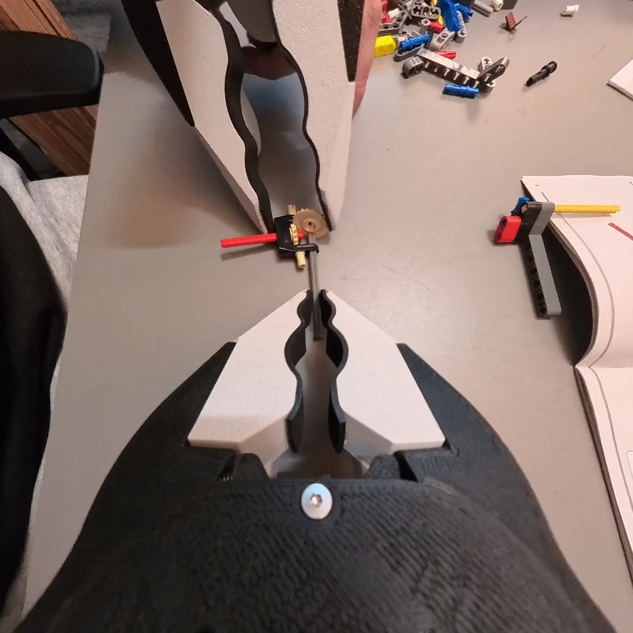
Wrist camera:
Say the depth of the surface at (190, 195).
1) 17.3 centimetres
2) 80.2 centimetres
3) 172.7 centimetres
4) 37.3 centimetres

1) 17.3 centimetres

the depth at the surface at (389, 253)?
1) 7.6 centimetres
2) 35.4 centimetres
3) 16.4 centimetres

3) 16.4 centimetres

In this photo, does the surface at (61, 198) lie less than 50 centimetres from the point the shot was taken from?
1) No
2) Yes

2) Yes

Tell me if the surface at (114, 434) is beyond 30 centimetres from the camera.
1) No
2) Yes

1) No

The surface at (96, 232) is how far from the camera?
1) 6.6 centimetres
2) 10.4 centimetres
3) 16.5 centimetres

3) 16.5 centimetres

